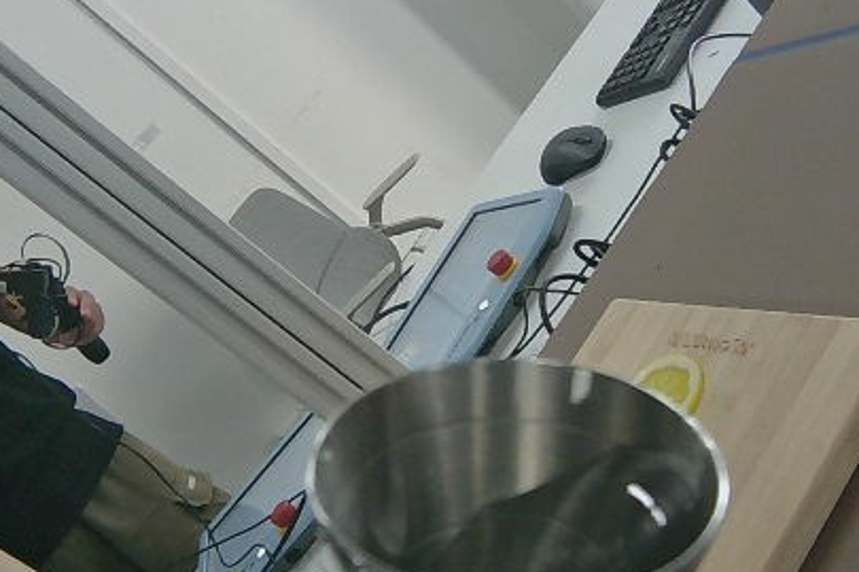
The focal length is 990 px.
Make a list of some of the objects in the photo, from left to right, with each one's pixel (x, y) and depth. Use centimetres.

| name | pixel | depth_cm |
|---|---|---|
| blue control box | [499, 248] | 112.5 |
| black computer mouse | [573, 151] | 117.4 |
| lemon slice | [675, 378] | 54.1 |

